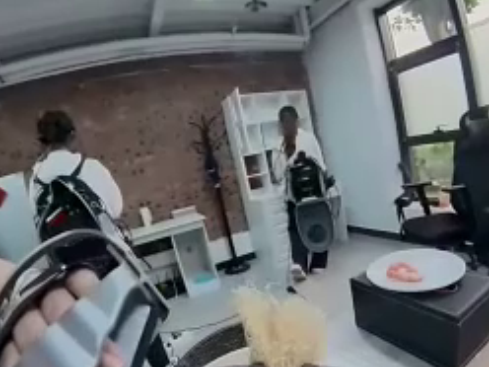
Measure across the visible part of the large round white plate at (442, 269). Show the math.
Physical size ≈ 15.3 cm
Edge pixels: (367, 270), (464, 270)
Apparent size = 464 - 367 = 97 px
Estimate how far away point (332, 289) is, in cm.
245.4
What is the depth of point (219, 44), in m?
2.964
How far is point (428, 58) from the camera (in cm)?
257.7
